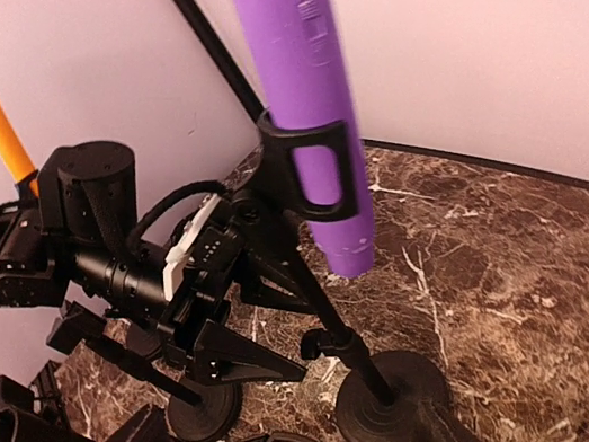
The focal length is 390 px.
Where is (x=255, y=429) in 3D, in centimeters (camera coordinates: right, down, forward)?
(-4.4, 23.5, 39.2)

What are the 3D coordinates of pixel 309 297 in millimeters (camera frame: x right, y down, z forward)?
(9, 44, 222)

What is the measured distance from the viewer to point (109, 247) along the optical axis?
0.818ft

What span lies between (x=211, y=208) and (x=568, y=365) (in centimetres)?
34.2

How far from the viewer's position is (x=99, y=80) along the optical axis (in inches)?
24.86

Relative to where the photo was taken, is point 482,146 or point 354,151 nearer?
point 354,151

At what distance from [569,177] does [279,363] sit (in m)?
0.449

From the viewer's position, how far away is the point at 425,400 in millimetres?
317

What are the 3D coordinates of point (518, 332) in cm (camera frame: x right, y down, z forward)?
(22.5, 11.0, 33.1)

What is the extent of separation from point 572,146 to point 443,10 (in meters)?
0.234

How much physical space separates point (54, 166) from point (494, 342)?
41.0 centimetres

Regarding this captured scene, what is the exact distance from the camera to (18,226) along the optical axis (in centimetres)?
25.3

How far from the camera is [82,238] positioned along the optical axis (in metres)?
0.249

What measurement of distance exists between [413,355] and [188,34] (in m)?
0.725

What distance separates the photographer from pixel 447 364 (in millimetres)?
347

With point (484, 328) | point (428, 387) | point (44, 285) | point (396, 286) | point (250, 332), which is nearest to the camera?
point (44, 285)

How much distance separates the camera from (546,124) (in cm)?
40.8

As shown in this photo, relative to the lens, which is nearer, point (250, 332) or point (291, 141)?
point (291, 141)

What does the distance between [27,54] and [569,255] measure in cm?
85.9

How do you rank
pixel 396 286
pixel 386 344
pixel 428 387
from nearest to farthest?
pixel 428 387 < pixel 386 344 < pixel 396 286

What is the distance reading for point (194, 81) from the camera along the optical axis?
0.763m

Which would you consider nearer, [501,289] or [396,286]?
[501,289]

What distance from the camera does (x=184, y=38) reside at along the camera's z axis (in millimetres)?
722
